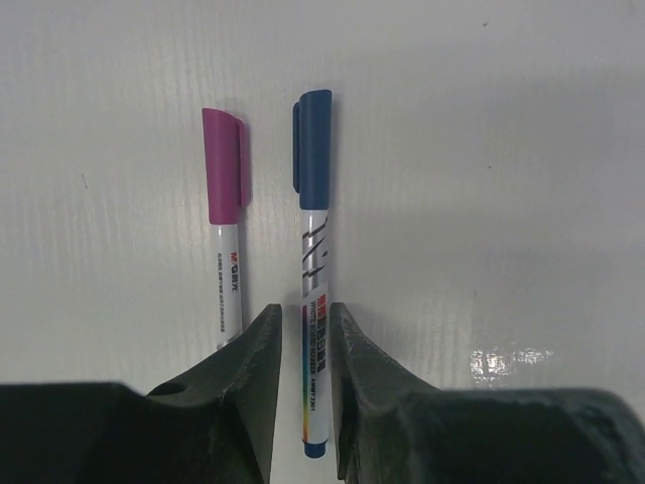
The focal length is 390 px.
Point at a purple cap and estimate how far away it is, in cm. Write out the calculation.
Location: (225, 131)
Edges: (223, 112), (230, 222)
Span in pixels = √((230 - 223)² + (222 - 112)²) = 110 px
True span ≈ 4.0 cm
Distance from the camera = focal length × true span / span in pixels = 390 × 4.0 / 110 = 14.2 cm
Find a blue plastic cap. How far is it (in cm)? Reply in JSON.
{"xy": [314, 451], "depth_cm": 15.6}
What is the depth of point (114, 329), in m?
0.165
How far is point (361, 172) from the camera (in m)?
0.148
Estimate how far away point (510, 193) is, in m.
0.144
